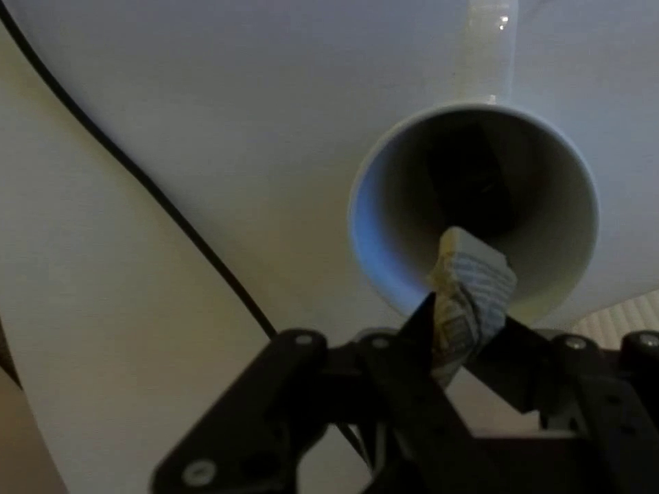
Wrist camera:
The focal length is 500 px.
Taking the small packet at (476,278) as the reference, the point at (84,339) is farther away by 254 mm.
